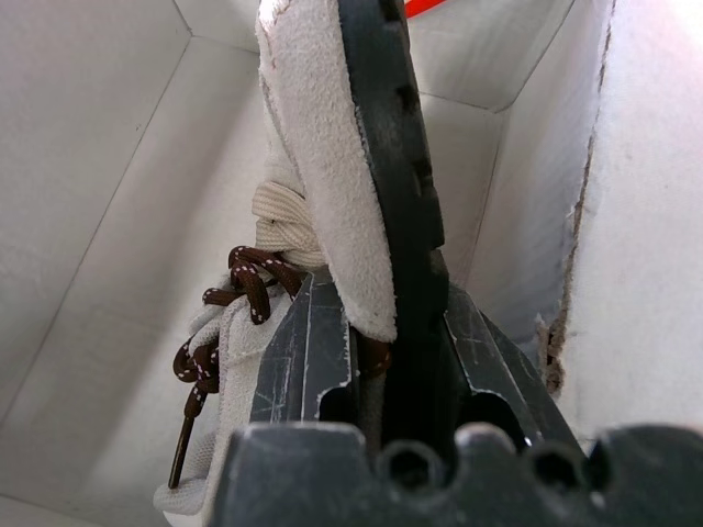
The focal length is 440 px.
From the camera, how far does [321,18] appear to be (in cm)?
6.5

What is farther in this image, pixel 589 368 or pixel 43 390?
pixel 43 390

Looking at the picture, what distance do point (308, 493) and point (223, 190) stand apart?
0.209 m

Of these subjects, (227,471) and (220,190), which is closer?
(227,471)

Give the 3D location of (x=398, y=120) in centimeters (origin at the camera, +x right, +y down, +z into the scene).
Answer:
(0.8, -2.2, 6.7)

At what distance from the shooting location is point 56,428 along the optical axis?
8.08 inches

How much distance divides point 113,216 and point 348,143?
0.212 metres

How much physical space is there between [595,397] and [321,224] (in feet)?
0.198

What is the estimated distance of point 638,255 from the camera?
0.084m

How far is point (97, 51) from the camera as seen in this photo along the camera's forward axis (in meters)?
0.205

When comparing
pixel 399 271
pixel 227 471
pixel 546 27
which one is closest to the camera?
pixel 227 471

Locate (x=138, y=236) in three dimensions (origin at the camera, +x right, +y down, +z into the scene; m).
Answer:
(-0.113, -0.015, 0.231)

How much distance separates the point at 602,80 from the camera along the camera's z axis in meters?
0.098

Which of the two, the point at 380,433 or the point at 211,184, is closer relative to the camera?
the point at 380,433

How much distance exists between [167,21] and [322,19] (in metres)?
0.223

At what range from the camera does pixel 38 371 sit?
0.214 m

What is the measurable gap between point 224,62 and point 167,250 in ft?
0.393

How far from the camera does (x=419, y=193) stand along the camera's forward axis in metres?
0.068

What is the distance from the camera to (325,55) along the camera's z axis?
0.065 meters

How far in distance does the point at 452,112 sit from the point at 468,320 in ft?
0.635

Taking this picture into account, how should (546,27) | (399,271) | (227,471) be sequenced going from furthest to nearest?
1. (546,27)
2. (399,271)
3. (227,471)

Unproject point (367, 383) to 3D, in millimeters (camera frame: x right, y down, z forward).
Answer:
(3, 20, 72)

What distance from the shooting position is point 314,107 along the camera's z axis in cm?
6.7
